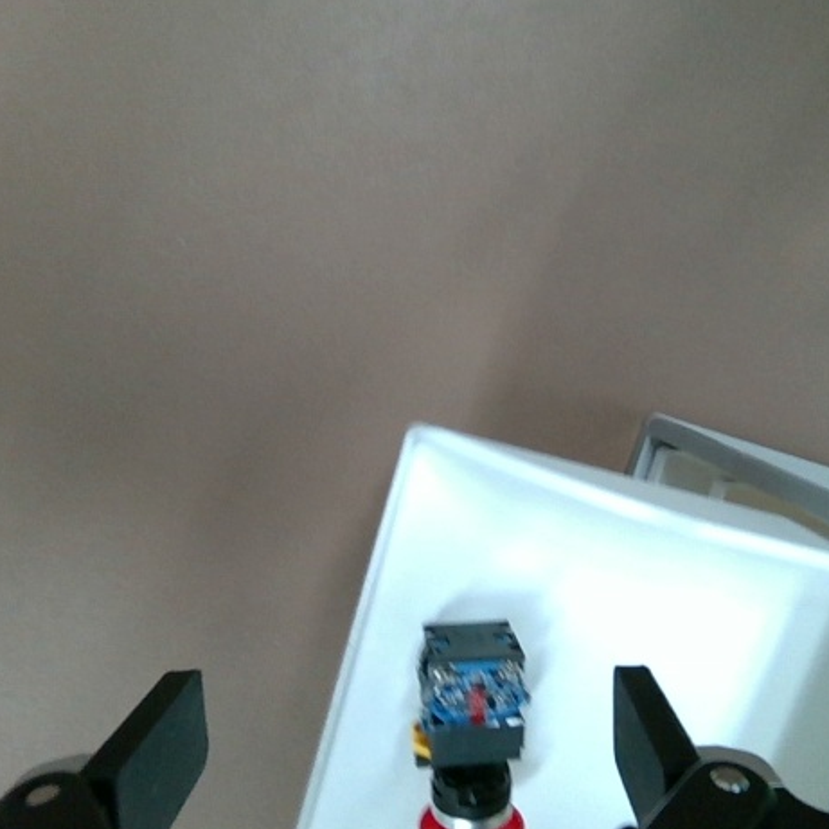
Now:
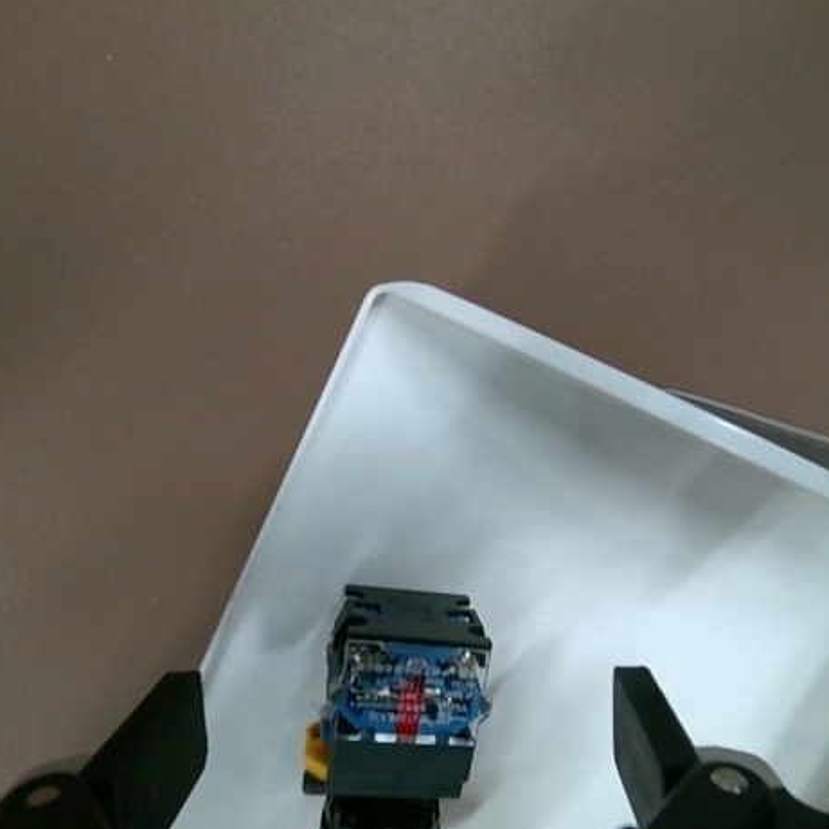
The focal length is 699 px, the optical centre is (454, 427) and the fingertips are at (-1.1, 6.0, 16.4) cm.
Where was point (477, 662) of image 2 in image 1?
[518, 666]
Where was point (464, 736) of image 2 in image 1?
[518, 717]
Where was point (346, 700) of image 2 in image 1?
[434, 704]
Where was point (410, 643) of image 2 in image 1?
[470, 661]
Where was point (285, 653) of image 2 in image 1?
[390, 676]
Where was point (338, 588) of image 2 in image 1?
[420, 628]
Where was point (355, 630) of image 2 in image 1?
[433, 657]
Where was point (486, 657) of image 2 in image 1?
[523, 663]
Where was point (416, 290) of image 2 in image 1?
[441, 436]
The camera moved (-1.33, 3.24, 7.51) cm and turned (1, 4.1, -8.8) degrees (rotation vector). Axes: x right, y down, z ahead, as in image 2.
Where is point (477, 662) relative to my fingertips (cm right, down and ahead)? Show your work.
Match in image 1: (518, 666)
Lens distortion: small
Without the rotation = (518, 666) rotated by (-1, -4.1, 8.8) degrees = (430, 682)
Parallax in x = 430 − 477 = -47 px
Pixels from centre = 430 − 454 = -24 px
Depth = (focal length × move right − pixels from centre × move ahead) / parallax = (699 × (-1.33) − (-24) × 7.51) / (-47) = (-929.67 − (-180.24)) / (-47) = -749.43 / (-47) = 15.9 cm
Right of the camera = (x − centre x) × depth / focal length = (477 − 454) × 15.9 / 699 = 0.5 cm
Down from the camera = (y − centre y) × depth / focal length = (662 − 427) × 15.9 / 699 = 5.3 cm
Offset = (right, down, depth) − fingertips = (0.5, 5.3, 15.9) − (-1.1, 6.0, 16.4) = (1.6, -0.7, -0.5) cm
Between the fingers? yes
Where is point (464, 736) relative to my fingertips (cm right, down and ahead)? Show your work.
Match in image 1: (518, 717)
Lens distortion: small
Without the rotation = (518, 717) rotated by (-1, -4.1, 8.8) degrees = (422, 733)
Parallax in x = 422 − 464 = -42 px
Pixels from centre = 422 − 454 = -32 px
Depth = (focal length × move right − pixels from centre × move ahead) / parallax = (699 × (-1.33) − (-32) × 7.51) / (-42) = (-929.67 − (-240.32)) / (-42) = -689.35 / (-42) = 16.4 cm
Right of the camera = (x − centre x) × depth / focal length = (464 − 454) × 16.4 / 699 = 0.2 cm
Down from the camera = (y − centre y) × depth / focal length = (736 − 427) × 16.4 / 699 = 7.2 cm
Offset = (right, down, depth) − fingertips = (0.2, 7.2, 16.4) − (-1.1, 6.0, 16.4) = (1.3, 1.2, 0.0) cm
Between the fingers? maybe
